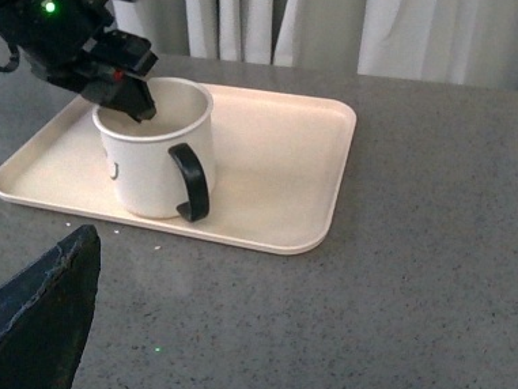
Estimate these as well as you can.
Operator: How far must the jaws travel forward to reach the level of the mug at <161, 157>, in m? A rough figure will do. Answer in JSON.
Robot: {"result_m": 0.26}
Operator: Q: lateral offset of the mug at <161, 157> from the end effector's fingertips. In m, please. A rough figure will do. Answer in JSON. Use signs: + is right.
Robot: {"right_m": -0.10}
